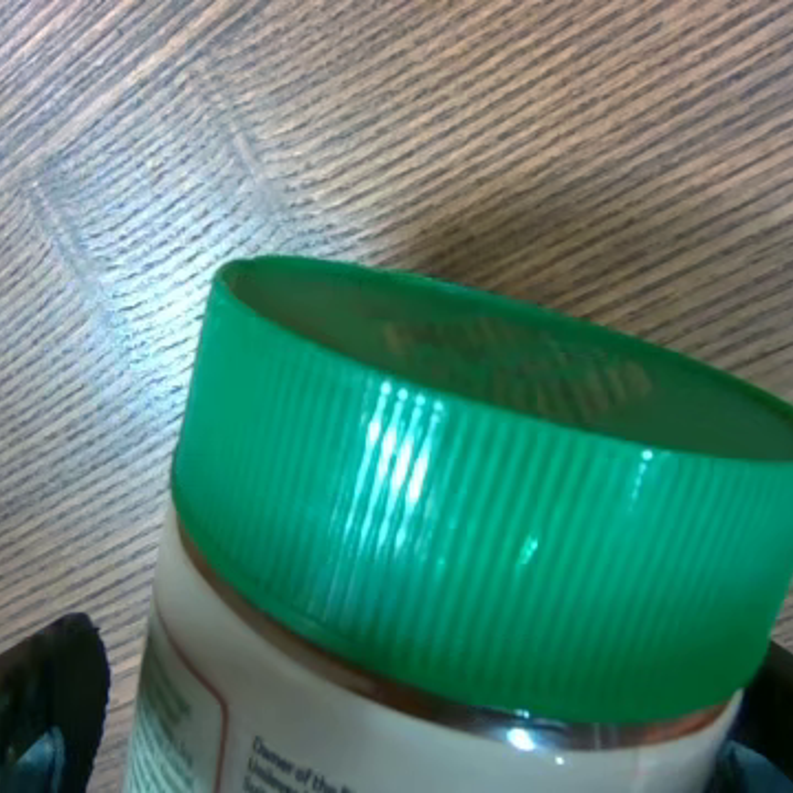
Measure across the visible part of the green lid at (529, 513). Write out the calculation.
Actual size ≈ 5.9 cm
Edges: (188, 408), (784, 593)
Apparent size = √((784 - 188)² + (593 - 408)²) = 624 px
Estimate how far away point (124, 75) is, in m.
0.117
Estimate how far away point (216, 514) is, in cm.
6.3
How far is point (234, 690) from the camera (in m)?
0.062
